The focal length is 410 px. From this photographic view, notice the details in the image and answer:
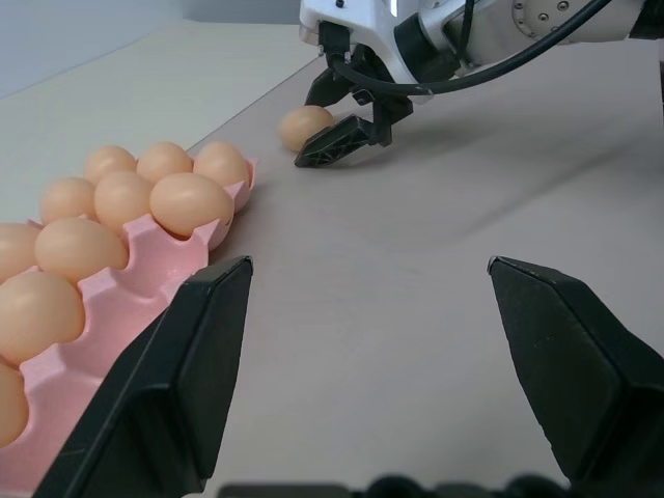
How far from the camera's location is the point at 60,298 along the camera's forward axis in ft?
0.639

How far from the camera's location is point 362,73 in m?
0.273

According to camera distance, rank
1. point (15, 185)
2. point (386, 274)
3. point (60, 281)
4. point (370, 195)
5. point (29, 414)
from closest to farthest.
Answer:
point (29, 414) → point (60, 281) → point (386, 274) → point (370, 195) → point (15, 185)

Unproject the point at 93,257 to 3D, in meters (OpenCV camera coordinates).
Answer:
(-0.127, 0.004, 0.215)

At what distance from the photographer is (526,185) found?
0.931 feet

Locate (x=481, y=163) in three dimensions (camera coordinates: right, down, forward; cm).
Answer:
(11.4, -6.6, 31.0)

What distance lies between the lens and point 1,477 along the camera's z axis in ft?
0.491

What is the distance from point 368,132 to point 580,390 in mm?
257

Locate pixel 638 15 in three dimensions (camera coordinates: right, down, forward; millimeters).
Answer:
(163, -126, 215)

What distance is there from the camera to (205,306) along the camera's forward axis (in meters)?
0.071

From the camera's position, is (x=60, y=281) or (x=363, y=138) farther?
(x=363, y=138)

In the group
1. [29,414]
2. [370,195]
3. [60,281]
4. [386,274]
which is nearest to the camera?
[29,414]

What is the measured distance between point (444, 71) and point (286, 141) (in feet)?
0.457

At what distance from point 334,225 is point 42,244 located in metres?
0.169

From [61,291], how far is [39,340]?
0.025 metres

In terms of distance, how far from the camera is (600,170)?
28.4cm

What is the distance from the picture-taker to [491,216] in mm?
265

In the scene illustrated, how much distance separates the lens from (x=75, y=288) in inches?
8.15

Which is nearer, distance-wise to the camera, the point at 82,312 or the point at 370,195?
the point at 82,312

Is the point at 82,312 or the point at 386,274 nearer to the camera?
the point at 82,312

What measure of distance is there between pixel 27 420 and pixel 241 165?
7.31 inches

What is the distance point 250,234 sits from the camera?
283 millimetres

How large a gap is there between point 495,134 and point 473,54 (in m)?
0.091
